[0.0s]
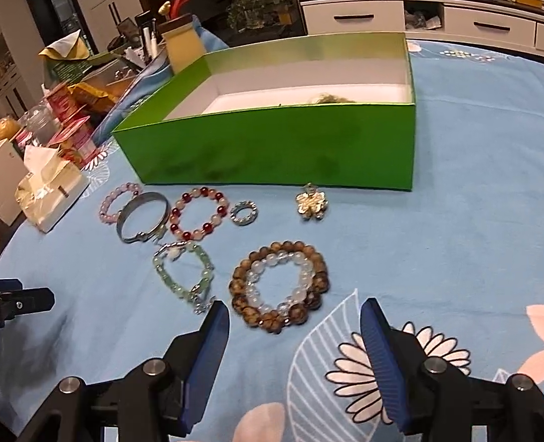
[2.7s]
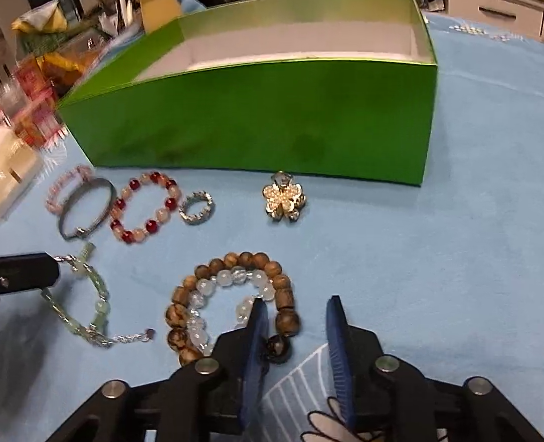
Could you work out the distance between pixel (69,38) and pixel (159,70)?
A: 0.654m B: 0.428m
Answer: B
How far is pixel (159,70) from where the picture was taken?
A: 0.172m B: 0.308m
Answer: B
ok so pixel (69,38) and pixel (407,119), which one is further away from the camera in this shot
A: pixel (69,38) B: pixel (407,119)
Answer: A
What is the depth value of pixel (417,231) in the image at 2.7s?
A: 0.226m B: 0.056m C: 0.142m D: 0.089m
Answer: C
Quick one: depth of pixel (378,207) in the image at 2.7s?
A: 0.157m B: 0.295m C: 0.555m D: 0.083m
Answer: A
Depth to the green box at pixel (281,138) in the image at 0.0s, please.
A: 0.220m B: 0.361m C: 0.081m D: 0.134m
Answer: A
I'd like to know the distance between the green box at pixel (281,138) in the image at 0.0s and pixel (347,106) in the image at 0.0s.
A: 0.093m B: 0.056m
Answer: B
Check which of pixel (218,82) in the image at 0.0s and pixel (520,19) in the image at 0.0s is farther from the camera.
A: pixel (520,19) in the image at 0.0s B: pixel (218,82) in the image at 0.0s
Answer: A
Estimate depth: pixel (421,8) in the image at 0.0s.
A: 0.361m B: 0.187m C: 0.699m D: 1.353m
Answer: D
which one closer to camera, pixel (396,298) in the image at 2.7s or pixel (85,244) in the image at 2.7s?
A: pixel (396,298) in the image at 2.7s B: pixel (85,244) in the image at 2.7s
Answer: A
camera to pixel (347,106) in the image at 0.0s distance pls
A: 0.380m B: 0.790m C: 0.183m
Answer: C
